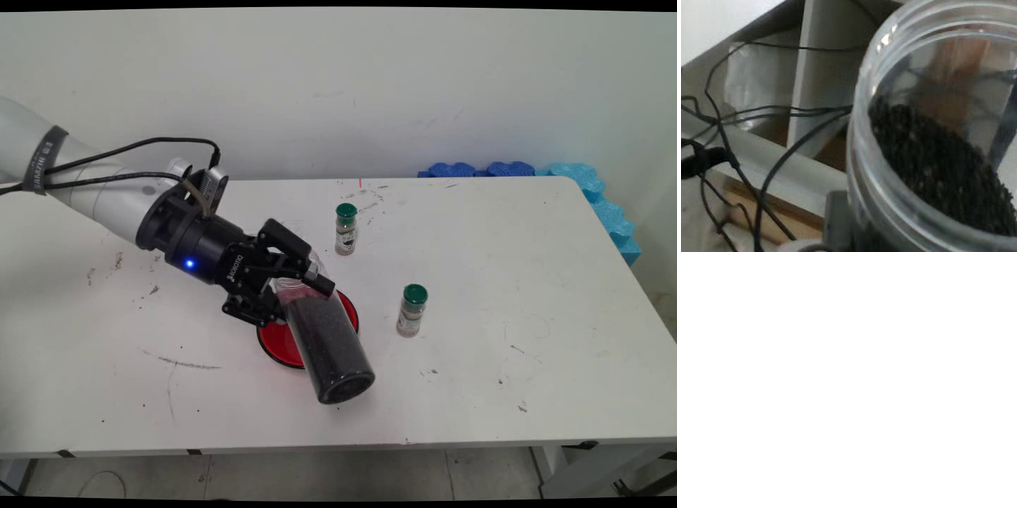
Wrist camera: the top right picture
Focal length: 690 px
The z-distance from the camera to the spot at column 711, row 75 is 144.9 cm.
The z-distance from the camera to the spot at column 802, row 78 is 137.6 cm.
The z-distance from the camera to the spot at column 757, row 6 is 45.8 cm.
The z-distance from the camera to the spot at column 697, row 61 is 139.3 cm.
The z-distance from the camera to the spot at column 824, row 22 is 135.3 cm.
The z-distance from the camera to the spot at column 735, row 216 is 178.5 cm.
